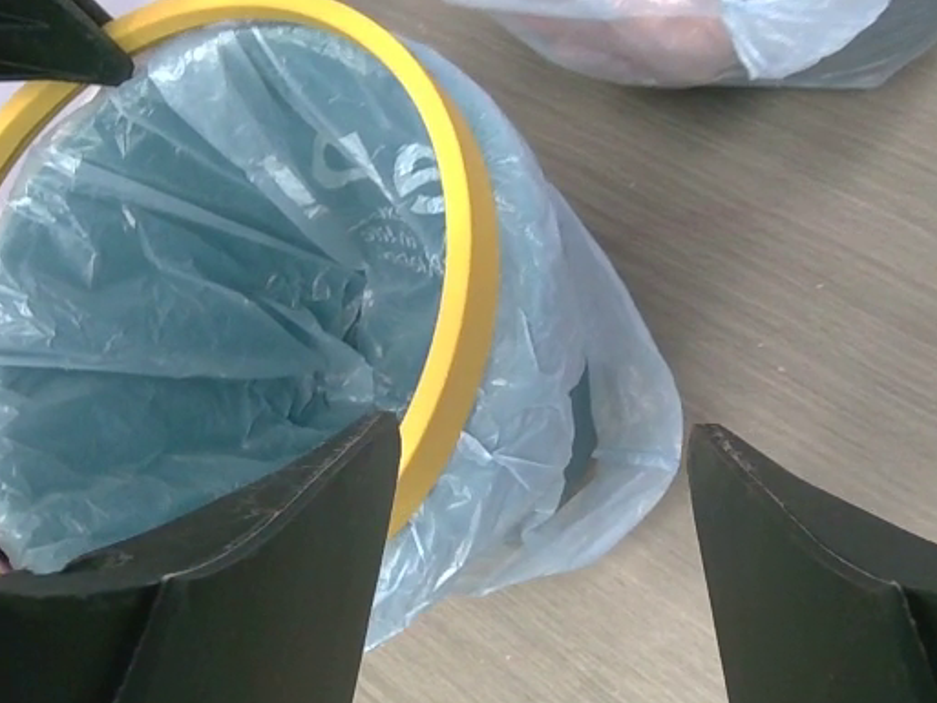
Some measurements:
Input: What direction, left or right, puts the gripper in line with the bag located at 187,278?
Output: Left
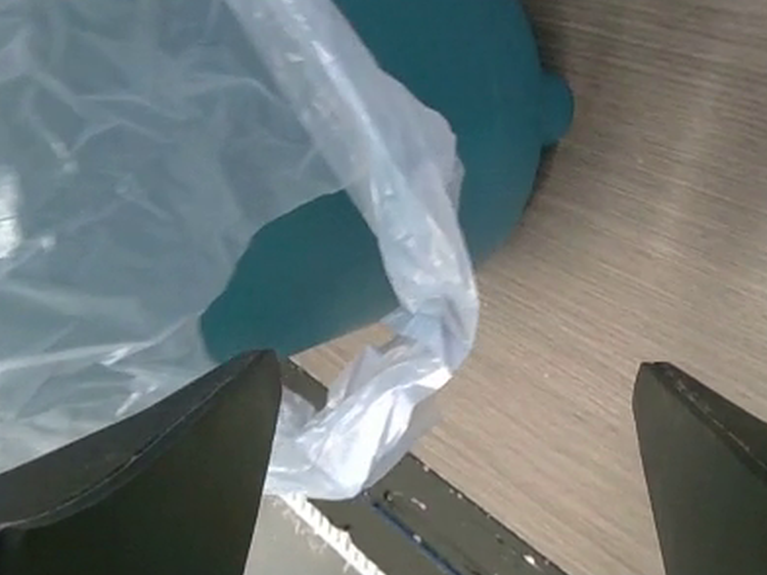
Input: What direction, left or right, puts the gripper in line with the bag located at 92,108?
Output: Left
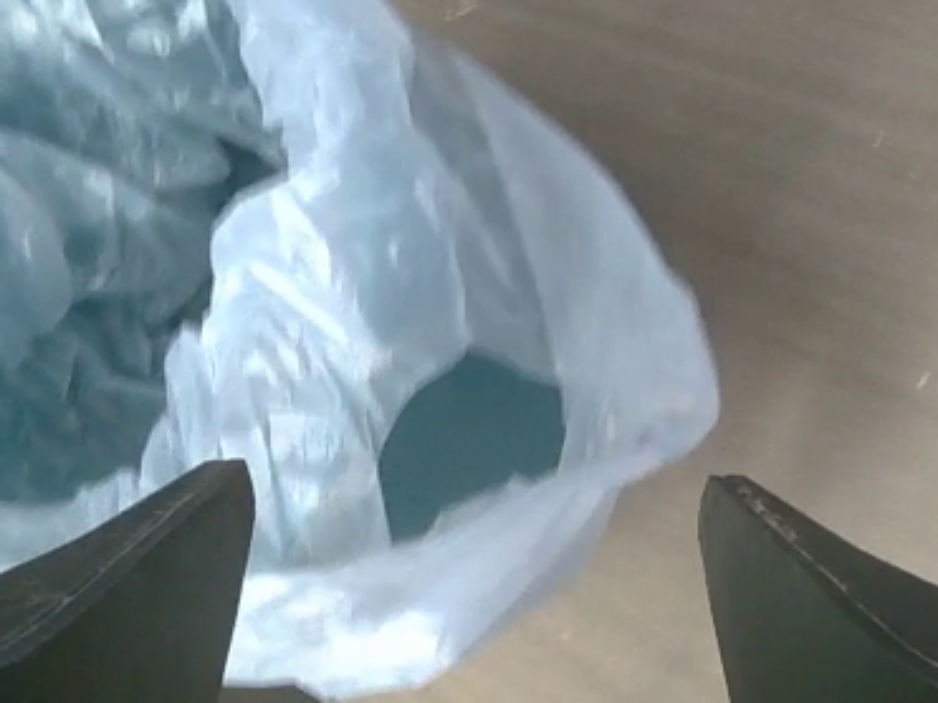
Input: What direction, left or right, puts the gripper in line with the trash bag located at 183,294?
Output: Left
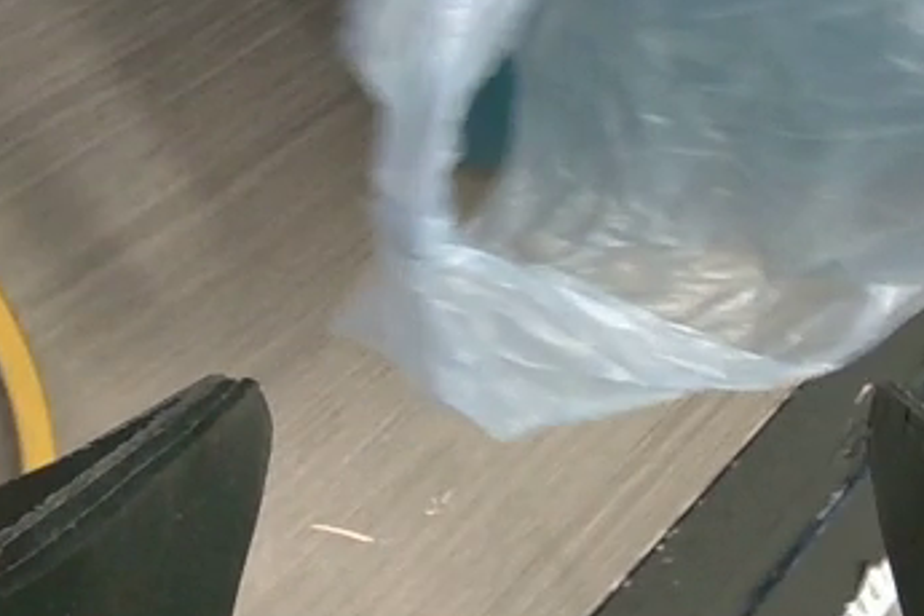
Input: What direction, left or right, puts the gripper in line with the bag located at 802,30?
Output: Right
